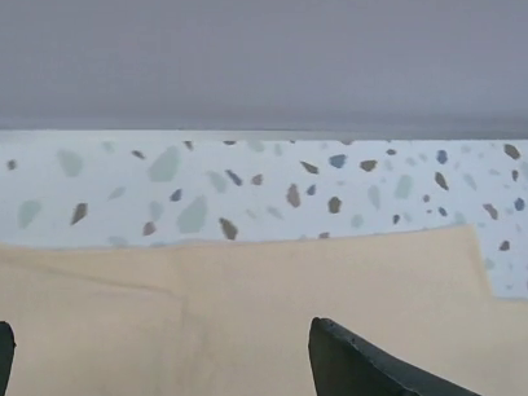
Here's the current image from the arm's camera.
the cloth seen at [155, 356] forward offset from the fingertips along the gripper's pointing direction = 0.09m.
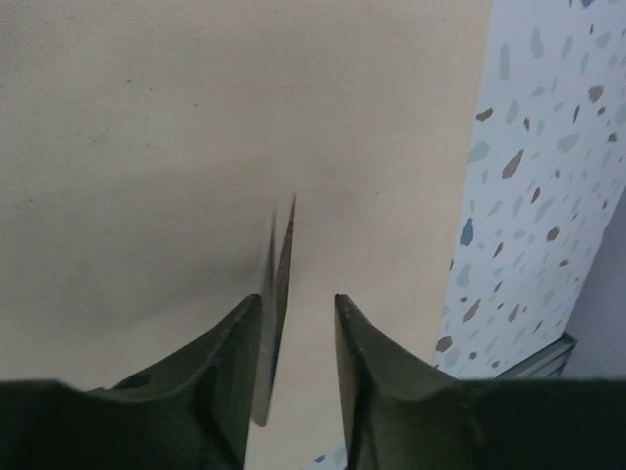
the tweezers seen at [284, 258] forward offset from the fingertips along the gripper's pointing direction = 0.03m.
